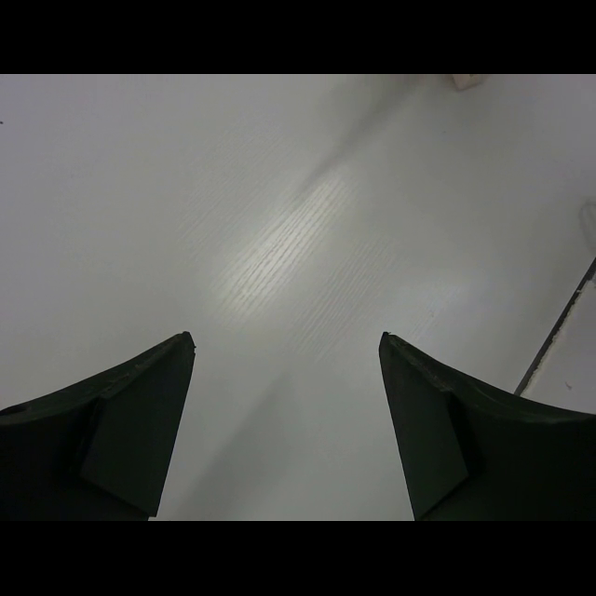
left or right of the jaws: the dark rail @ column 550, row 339 Right.
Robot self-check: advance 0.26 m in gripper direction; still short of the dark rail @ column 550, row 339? No.
